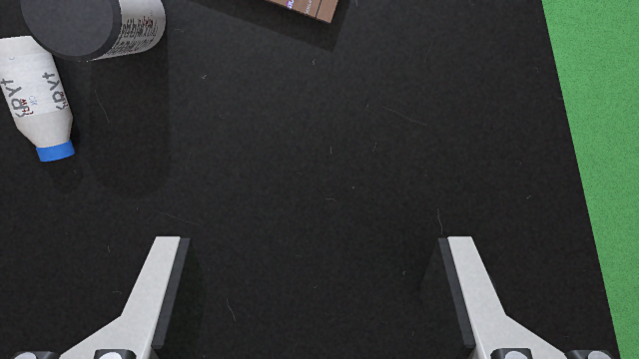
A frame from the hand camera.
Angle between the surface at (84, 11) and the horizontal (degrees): 0
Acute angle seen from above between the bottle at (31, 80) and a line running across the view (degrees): 83
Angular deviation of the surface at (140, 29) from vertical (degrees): 0
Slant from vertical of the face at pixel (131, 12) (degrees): 0
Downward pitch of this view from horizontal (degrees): 70
